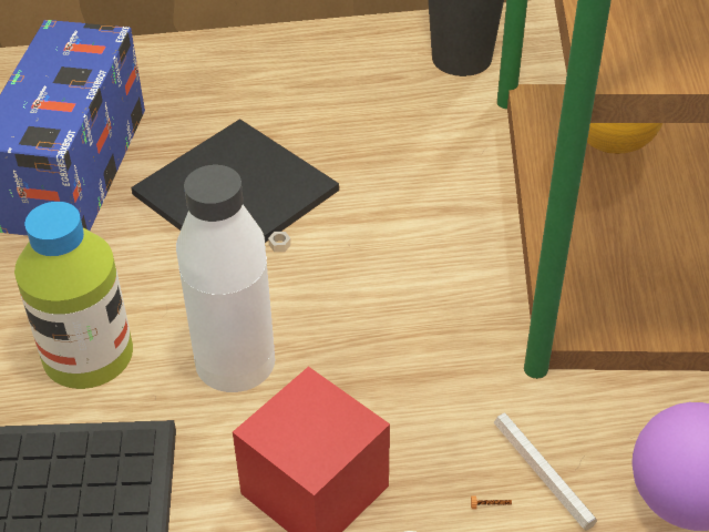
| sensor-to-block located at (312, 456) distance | 61 cm. |
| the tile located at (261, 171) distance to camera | 84 cm. |
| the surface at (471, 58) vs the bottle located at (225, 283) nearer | The bottle located at (225, 283). |
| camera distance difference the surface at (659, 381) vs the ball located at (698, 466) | 11 cm. |
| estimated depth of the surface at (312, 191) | 83 cm. |
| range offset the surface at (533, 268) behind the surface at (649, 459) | 14 cm. |
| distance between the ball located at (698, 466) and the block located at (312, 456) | 19 cm. |
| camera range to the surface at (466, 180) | 84 cm. |
